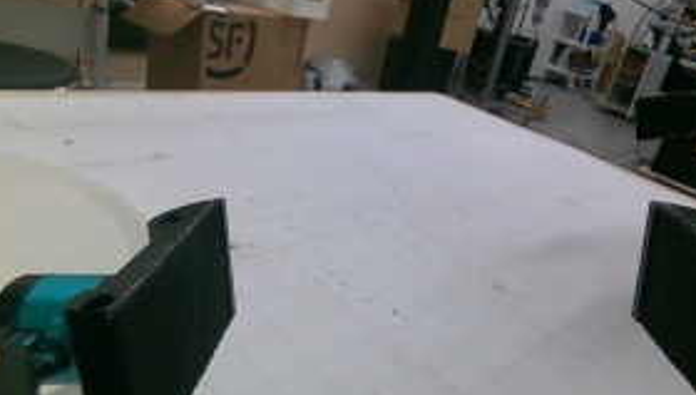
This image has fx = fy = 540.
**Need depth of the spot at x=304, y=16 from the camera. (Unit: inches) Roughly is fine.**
81 in.

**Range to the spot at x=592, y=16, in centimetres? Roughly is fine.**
495 cm.

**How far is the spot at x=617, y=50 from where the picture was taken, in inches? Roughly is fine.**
188 in.

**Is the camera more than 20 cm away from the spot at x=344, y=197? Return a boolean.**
True

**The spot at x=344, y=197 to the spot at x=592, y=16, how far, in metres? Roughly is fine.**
5.41 m.

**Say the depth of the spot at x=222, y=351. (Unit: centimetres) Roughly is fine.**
21 cm.

